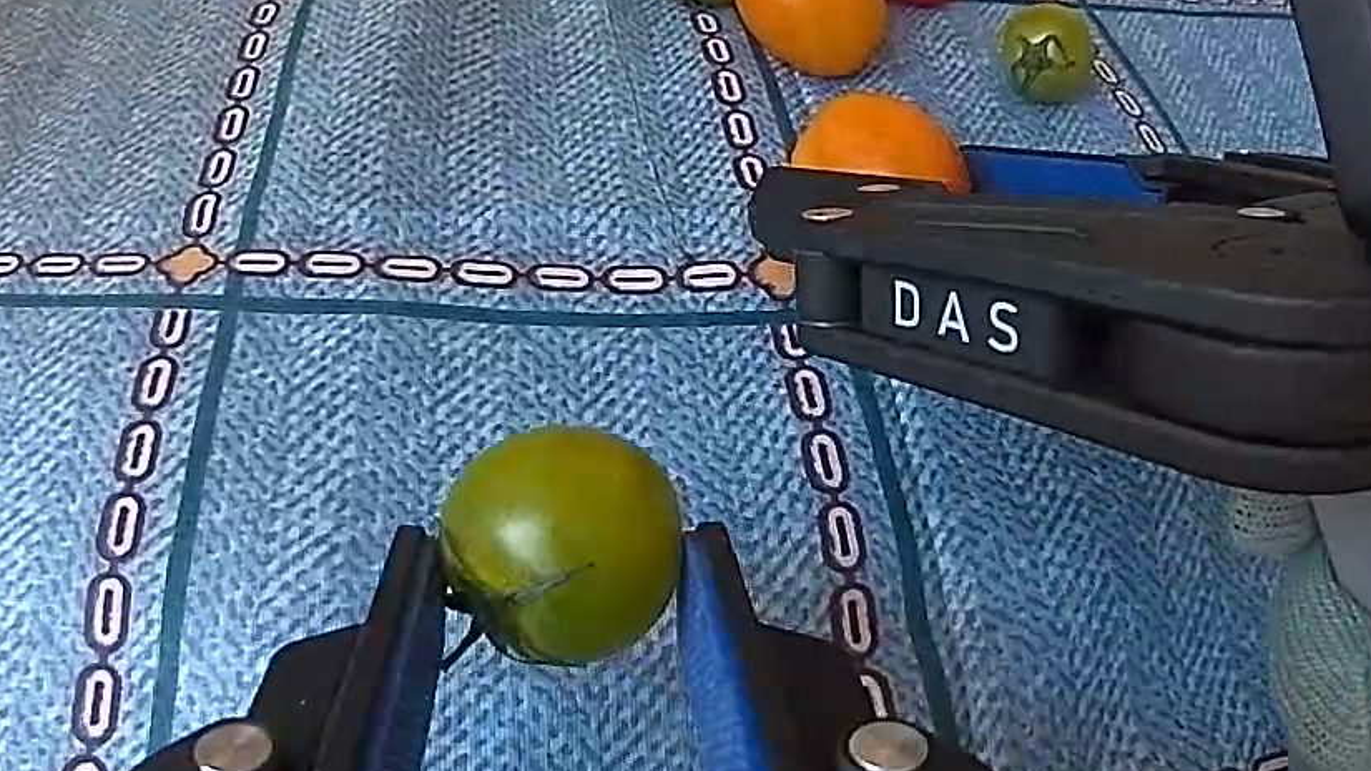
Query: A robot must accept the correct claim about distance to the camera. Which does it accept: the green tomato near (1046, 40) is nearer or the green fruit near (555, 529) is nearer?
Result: the green fruit is nearer
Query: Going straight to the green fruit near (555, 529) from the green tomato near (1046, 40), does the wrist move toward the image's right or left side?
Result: left
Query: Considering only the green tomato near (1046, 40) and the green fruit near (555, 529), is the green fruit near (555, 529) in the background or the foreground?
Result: the foreground
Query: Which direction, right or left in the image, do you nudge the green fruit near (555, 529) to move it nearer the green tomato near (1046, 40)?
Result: right
